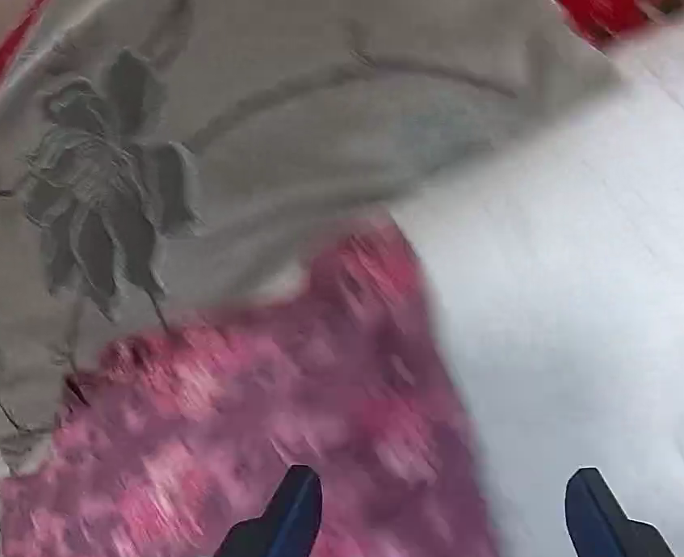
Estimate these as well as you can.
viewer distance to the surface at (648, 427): 5.1 in
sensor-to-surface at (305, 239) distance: 11.3 in
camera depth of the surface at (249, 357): 9.7 in
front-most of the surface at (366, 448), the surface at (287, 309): the surface at (366, 448)
